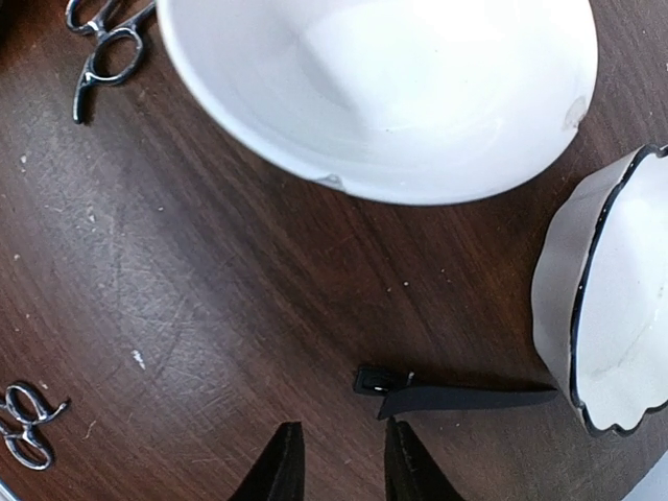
By how much should the gripper move forward to bring its tips level with the plain round white bowl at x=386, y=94? -> 6.9 centimetres.
Would the gripper have to move left or right to meet the plain round white bowl? -> Right.
In the wrist-mounted camera's picture, how far above or below the tool's aim does the plain round white bowl appear? -> Up: 9.0 centimetres.
